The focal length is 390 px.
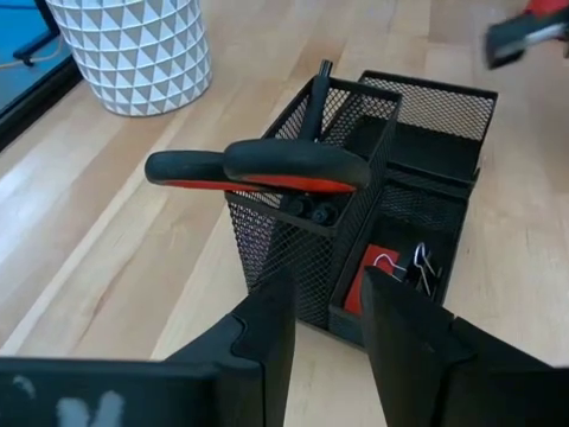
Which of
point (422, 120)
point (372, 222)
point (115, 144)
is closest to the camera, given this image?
point (372, 222)

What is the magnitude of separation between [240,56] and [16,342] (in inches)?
14.52

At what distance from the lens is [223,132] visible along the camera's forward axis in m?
0.362

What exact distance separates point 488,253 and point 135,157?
295 millimetres

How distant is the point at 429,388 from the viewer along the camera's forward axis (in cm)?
6.3

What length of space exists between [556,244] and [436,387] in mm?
252

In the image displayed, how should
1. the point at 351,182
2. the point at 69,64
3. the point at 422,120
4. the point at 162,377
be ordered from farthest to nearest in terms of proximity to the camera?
the point at 69,64
the point at 422,120
the point at 351,182
the point at 162,377

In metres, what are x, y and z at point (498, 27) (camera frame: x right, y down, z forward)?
(0.164, -0.142, 0.293)

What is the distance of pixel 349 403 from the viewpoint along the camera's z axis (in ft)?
0.652

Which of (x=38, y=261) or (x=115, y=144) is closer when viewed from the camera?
(x=38, y=261)

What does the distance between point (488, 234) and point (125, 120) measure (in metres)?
0.342

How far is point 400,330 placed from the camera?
0.243ft

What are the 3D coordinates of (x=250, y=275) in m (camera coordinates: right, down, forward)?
(-0.019, 0.035, 0.214)

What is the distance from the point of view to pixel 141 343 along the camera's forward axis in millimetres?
228

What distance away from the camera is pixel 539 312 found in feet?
0.741

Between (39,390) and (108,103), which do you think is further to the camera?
(108,103)

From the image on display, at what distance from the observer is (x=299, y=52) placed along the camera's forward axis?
45.6cm

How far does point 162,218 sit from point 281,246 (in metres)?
0.150

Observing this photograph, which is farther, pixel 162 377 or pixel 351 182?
pixel 351 182

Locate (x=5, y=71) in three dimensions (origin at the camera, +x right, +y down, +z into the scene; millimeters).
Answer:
(-1661, -843, 2259)

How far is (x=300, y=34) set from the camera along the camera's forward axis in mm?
487

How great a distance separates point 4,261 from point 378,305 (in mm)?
294

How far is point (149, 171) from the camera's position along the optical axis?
12.6 cm
